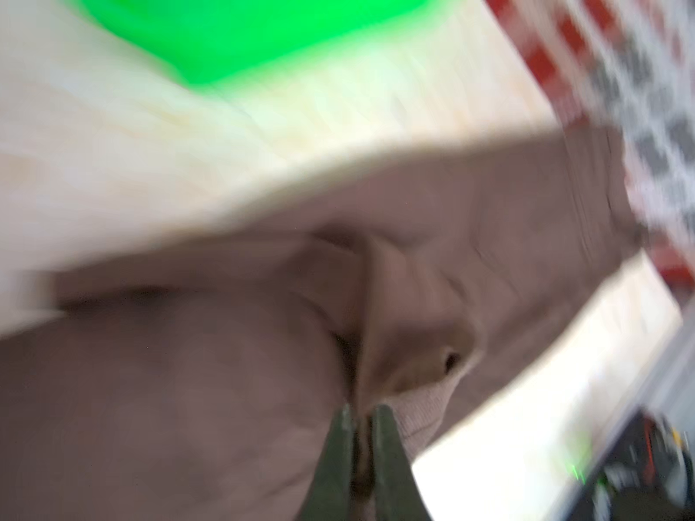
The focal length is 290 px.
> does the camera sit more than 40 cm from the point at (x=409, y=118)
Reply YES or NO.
NO
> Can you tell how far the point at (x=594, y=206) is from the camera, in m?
That's 0.392 m.
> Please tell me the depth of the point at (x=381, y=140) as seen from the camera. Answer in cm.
Roughly 29.8 cm.
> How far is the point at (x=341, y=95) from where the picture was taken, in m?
Looks like 0.295 m.
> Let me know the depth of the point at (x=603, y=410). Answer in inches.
Looks like 13.2 in.
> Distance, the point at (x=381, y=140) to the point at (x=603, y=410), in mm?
They're about 393 mm apart.
